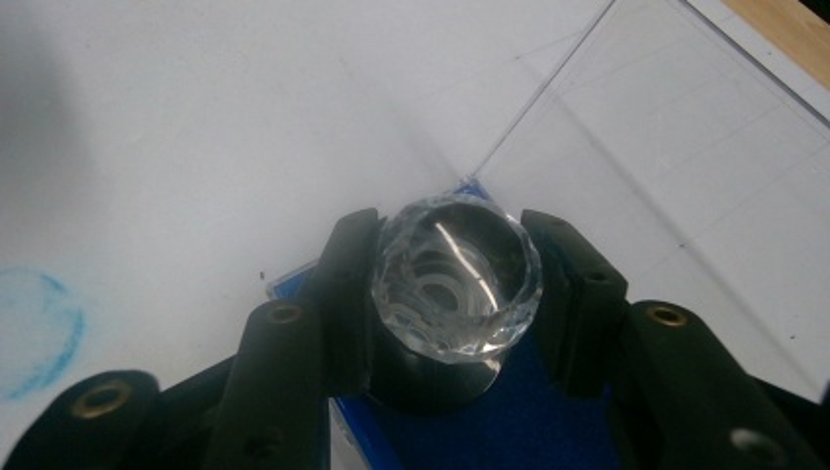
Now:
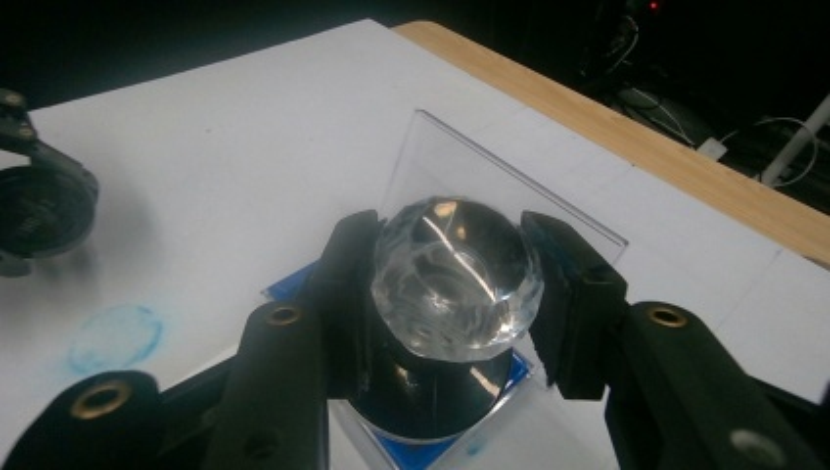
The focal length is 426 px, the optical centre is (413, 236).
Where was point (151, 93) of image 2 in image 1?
out of view
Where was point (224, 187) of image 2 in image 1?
[205, 55]
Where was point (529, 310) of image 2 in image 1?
moved
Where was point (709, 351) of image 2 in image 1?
on the gripper
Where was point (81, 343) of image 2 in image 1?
out of view
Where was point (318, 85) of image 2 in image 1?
out of view
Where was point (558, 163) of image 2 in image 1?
[744, 99]
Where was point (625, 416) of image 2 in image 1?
on the gripper
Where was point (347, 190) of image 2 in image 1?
[412, 95]
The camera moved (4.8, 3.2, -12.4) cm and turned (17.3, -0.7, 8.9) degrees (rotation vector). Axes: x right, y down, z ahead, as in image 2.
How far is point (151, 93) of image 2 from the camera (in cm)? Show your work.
In image 1: out of view, so can't triangulate
Estimated depth ≈ 42.4 cm
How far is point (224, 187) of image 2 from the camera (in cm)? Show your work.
In image 1: (205, 55)
Lens distortion: small
With the camera's turn undone = (205, 55) rotated by (-17.3, 0.7, -8.9) degrees = (211, 224)
Shift in y = 224 - 187 = 37 px
Pixels from centre = 224 - 236 = -12 px
Depth = (focal length · move down - pixels from centre · move ahead) / shift = (426 · 3.2 - (-12) · (-12.4)) / 37 = (1363.2 - 148.8) / 37 = 1214.4 / 37 = 32.8 cm
